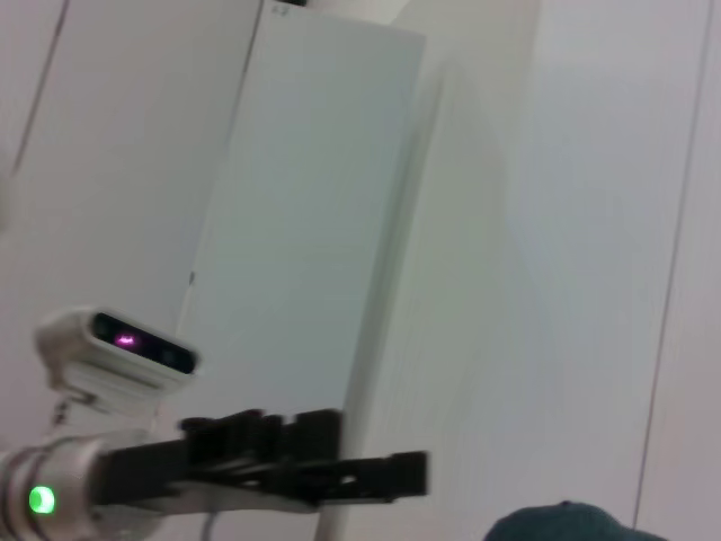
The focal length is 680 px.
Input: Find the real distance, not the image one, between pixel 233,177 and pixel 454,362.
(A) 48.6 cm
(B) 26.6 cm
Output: A
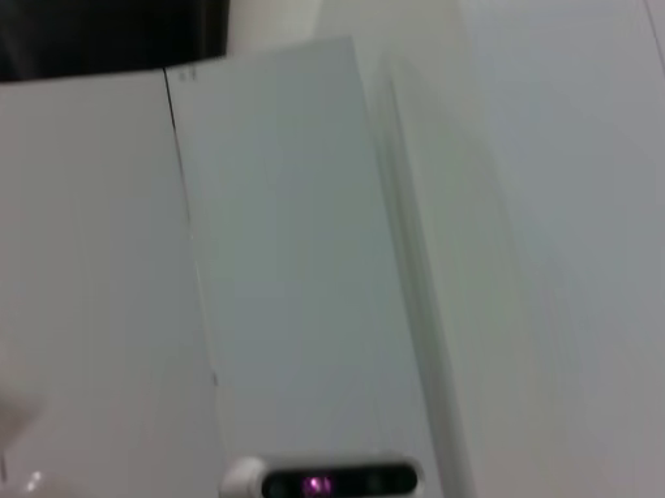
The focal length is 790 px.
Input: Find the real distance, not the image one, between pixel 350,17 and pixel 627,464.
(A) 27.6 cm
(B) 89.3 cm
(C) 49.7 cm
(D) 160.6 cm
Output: B
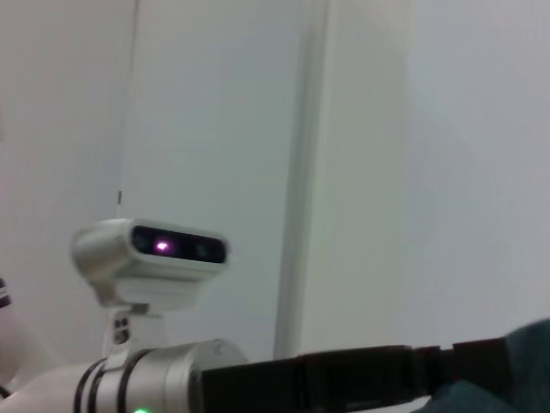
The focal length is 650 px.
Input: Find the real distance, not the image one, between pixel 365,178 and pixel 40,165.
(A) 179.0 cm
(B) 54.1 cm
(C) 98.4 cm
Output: B
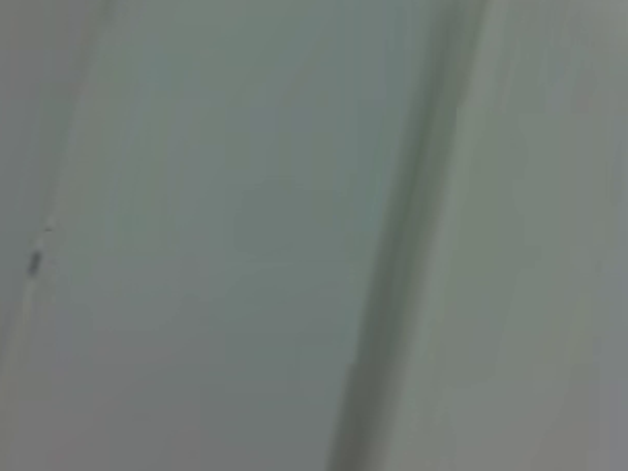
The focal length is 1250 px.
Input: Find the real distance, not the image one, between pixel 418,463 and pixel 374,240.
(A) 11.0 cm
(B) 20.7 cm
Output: B
